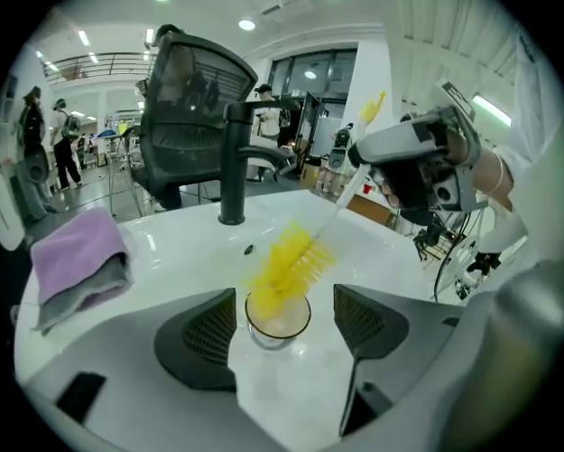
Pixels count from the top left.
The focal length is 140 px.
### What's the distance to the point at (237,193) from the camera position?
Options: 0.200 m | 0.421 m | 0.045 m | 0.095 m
0.200 m

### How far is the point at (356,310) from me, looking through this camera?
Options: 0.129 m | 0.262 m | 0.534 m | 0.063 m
0.063 m

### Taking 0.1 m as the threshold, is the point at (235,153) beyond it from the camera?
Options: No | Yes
Yes

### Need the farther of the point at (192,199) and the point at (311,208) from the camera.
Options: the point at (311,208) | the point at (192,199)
the point at (192,199)

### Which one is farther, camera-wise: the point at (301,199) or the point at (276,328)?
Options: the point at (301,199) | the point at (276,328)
the point at (301,199)

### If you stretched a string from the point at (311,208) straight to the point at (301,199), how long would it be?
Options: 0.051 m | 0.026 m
0.051 m

